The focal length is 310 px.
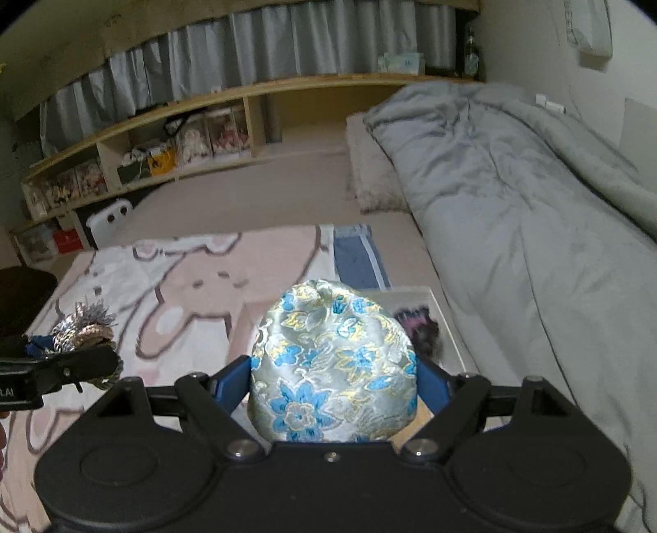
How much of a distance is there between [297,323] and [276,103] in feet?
4.351

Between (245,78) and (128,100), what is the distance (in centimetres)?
62.6

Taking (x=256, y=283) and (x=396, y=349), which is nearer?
(x=396, y=349)

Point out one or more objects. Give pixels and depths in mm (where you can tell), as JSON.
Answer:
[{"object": "pink-and-white cartoon blanket", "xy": [172, 295], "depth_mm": 511}, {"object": "floral brocade pouch", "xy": [332, 369], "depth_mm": 120}, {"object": "grey duvet", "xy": [513, 197], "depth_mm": 485}, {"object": "shallow white tray", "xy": [447, 323]}, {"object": "wooden shelf", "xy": [248, 128], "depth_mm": 976}]

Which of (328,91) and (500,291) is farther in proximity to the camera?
(328,91)

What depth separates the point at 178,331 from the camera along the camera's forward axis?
445mm

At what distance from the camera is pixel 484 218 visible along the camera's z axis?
1.547 feet

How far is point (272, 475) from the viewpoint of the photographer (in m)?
0.048

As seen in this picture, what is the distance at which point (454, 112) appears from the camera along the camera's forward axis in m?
0.658

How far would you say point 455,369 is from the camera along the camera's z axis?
0.331 meters

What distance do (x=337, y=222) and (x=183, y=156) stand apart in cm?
82.4

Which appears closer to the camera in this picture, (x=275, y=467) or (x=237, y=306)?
(x=275, y=467)

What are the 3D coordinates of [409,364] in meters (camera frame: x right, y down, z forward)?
(0.030, 0.033, 0.121)

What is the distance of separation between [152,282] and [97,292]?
0.507ft

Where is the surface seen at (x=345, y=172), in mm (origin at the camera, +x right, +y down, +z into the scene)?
(32, -365, 949)

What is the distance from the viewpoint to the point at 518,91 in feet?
2.035

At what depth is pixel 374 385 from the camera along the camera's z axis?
0.117m

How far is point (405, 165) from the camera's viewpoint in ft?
2.105
